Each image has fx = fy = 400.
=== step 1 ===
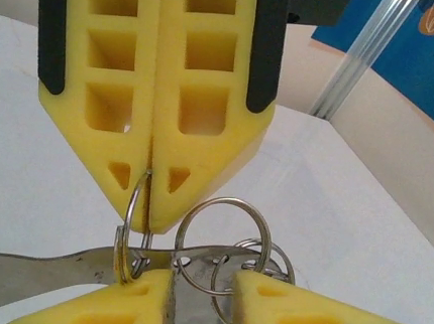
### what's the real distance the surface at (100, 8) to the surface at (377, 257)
Approximately 50.1 centimetres.

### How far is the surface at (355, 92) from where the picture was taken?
Approximately 84.3 centimetres.

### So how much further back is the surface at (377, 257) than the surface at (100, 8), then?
Approximately 42.3 centimetres.

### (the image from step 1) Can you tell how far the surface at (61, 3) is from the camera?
Approximately 7.8 centimetres.

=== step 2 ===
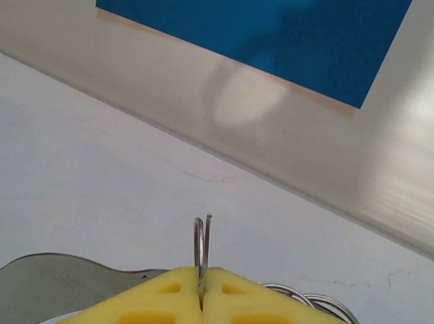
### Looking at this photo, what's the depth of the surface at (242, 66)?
Approximately 53.1 centimetres.

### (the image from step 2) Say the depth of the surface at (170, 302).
Approximately 7.4 centimetres.

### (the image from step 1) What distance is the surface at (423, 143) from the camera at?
Approximately 68.9 centimetres.

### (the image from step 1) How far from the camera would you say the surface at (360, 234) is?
Approximately 53.0 centimetres.

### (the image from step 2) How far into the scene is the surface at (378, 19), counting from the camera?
Approximately 44.3 centimetres.

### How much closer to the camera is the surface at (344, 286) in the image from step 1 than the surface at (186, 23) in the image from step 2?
11.5 centimetres.

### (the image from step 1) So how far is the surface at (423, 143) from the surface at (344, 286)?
Approximately 37.7 centimetres.

